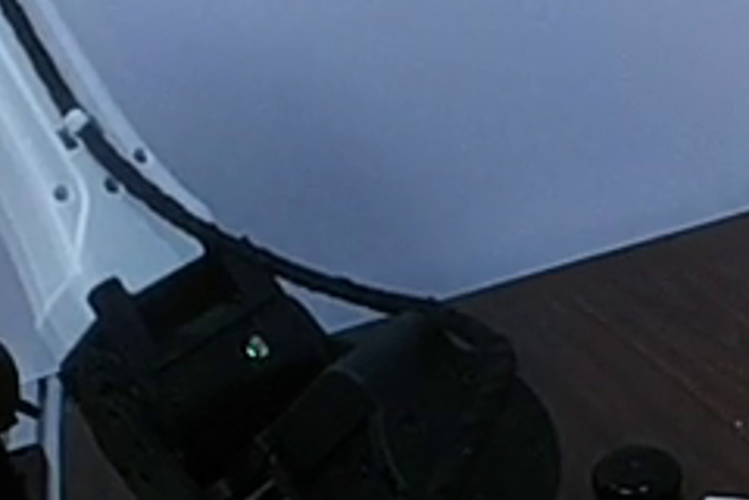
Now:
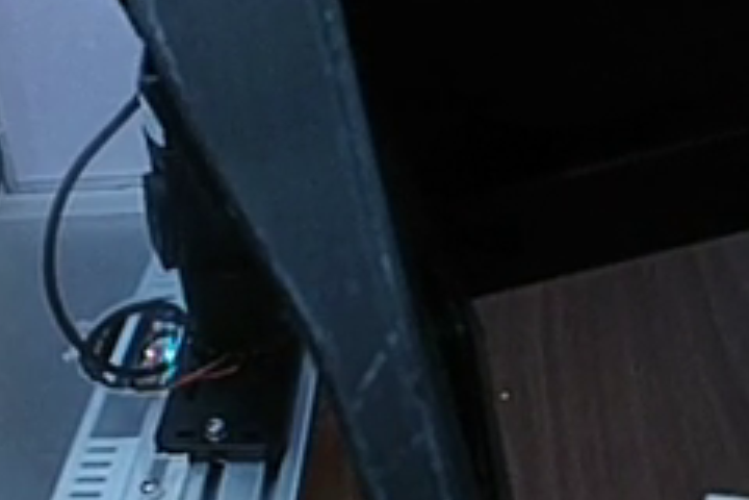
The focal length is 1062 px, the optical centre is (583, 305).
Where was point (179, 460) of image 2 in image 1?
out of view
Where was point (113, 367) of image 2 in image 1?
out of view
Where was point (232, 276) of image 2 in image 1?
out of view
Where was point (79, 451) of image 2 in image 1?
out of view
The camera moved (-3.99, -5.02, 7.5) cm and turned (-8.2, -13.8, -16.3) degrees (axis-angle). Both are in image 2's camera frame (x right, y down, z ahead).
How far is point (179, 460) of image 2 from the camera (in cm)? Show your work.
In image 1: out of view, so can't triangulate
Estimated depth ≈ 51.4 cm
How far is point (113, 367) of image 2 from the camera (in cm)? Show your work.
In image 1: out of view, so can't triangulate
Estimated depth ≈ 56.3 cm
